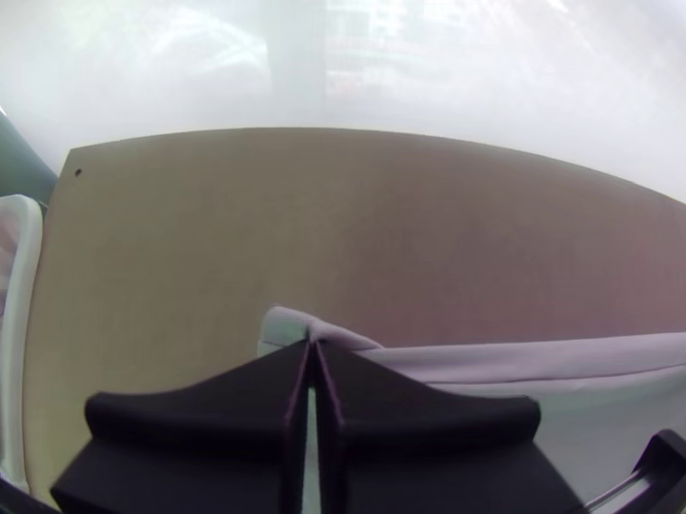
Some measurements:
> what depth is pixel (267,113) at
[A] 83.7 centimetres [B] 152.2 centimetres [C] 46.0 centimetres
[C]
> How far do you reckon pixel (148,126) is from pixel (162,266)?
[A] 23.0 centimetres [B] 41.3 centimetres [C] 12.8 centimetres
[B]
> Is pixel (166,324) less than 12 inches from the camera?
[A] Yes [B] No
[A]
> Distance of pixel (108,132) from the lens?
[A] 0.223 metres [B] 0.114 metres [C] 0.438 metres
[C]
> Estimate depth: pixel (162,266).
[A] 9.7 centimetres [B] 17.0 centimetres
[B]
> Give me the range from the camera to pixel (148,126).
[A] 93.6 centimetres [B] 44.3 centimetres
[B]
